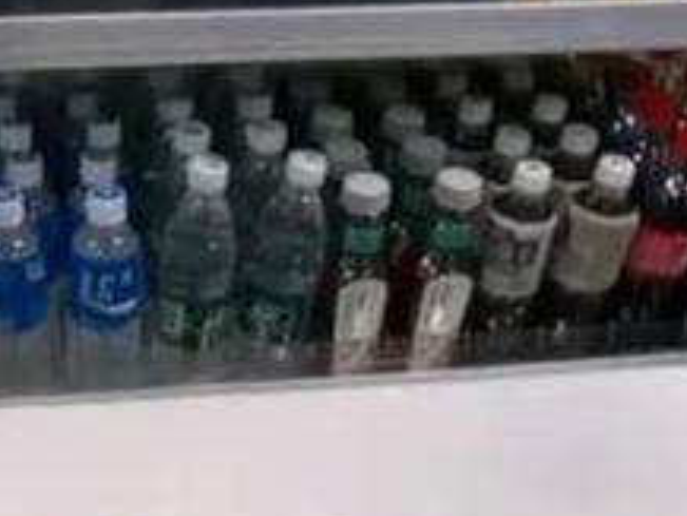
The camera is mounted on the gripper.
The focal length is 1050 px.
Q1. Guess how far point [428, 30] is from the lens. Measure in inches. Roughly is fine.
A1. 32 inches or so.

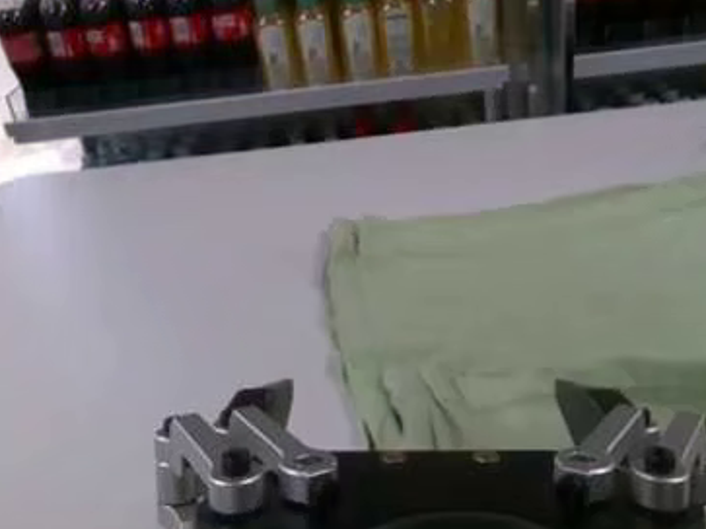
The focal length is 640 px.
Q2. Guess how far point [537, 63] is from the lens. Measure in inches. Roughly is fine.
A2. 40 inches or so.

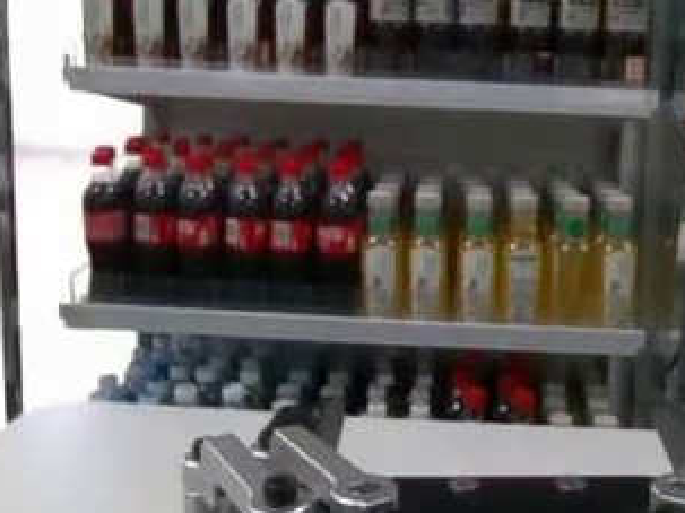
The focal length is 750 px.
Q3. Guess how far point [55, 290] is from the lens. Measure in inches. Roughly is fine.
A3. 76 inches or so.

